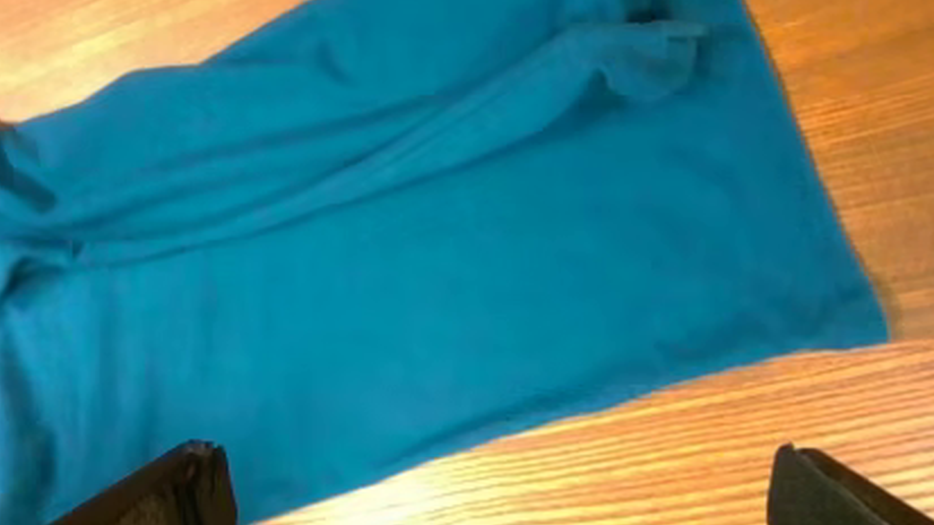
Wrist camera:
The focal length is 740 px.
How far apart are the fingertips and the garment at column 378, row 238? roughly 386 mm
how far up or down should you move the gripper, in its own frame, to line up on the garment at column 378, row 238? 142 mm down
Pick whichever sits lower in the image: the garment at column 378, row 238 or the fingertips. the fingertips
